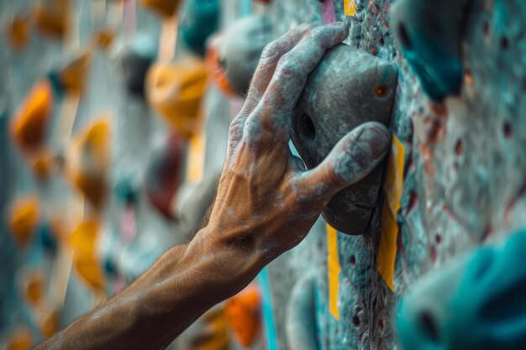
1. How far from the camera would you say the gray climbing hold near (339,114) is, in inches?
29.4 in
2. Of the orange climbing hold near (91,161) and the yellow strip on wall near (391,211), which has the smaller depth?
the yellow strip on wall
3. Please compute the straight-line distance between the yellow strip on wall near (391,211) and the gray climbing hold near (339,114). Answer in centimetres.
7.0 cm
